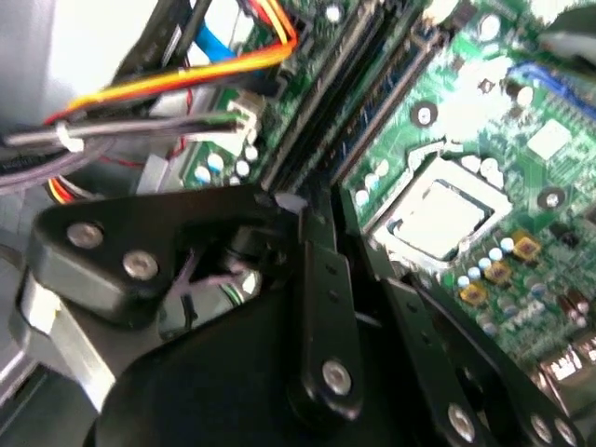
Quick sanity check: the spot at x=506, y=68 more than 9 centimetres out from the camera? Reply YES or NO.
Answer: YES
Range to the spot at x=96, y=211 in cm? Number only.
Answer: 7.9
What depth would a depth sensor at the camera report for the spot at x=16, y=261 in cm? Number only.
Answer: 14.0
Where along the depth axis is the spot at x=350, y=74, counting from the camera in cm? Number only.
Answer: 15.0
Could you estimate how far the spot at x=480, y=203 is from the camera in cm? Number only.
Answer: 17.3
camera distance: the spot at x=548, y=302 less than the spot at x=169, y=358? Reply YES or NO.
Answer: NO
